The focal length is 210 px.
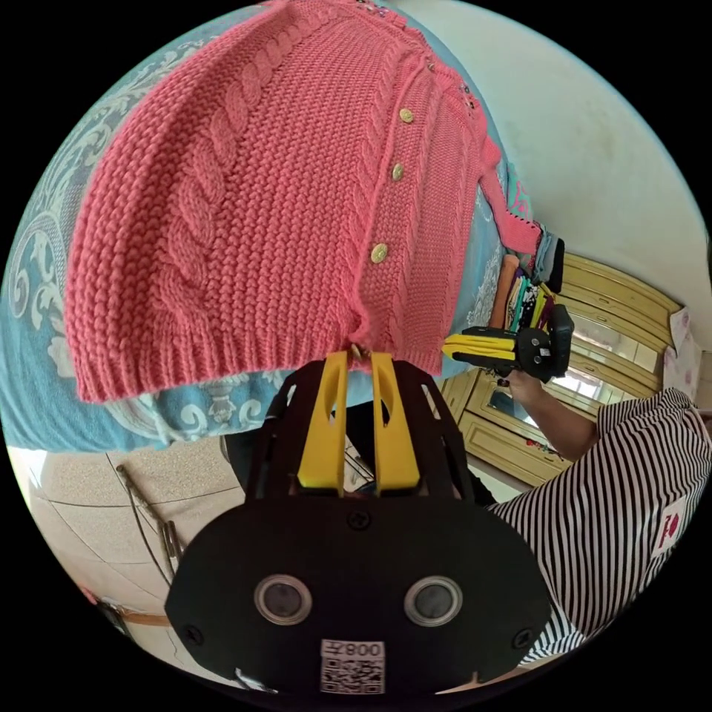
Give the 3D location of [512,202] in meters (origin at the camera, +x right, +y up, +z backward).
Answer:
(0.645, 0.670, -0.573)

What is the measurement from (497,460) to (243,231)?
2409 mm

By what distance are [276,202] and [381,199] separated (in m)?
0.110

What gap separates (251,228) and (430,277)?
261 millimetres

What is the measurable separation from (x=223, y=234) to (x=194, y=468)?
40.88 inches

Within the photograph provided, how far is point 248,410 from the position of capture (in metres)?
0.166

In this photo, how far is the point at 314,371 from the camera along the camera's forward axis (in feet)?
0.351

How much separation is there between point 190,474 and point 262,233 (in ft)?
3.532

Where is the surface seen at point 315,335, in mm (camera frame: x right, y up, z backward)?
(-39, 24, -183)

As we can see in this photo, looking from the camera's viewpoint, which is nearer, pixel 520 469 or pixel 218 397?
pixel 218 397

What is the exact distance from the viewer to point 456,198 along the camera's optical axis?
0.293 meters

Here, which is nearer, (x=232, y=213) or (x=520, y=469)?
(x=232, y=213)

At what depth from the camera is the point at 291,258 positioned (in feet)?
0.473

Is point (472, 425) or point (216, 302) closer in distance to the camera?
point (216, 302)

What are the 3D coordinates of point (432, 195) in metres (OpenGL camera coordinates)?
(0.108, 0.249, -0.241)

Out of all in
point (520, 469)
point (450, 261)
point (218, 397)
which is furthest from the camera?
point (520, 469)

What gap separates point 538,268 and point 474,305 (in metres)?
0.874

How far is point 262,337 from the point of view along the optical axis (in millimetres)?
147

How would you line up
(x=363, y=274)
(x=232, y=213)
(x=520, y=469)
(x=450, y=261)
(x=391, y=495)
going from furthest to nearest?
(x=520, y=469) → (x=450, y=261) → (x=363, y=274) → (x=232, y=213) → (x=391, y=495)

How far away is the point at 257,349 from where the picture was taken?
0.483 feet

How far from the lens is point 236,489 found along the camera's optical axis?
2.852 ft

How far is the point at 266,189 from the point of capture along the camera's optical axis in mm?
110

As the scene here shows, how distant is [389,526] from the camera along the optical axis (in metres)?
0.045
